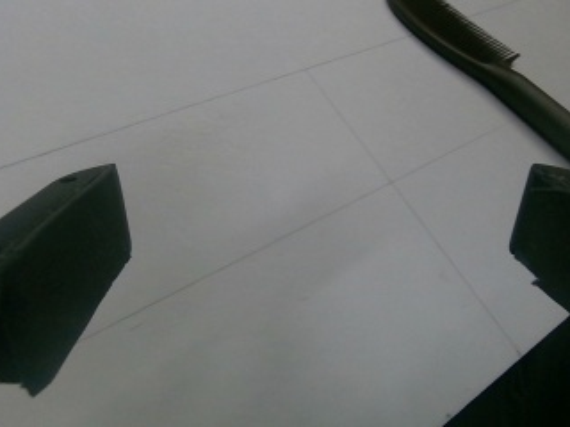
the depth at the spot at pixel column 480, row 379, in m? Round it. About 0.18m.
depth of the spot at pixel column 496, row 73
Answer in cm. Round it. Roughly 26cm.
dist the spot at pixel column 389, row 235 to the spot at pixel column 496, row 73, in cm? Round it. Somewhere around 15cm.
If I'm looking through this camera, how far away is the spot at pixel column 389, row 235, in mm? The spot at pixel column 389, row 235 sits about 202mm away.
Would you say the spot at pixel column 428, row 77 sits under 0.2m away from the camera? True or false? false
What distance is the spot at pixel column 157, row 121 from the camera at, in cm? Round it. Estimated at 21cm.
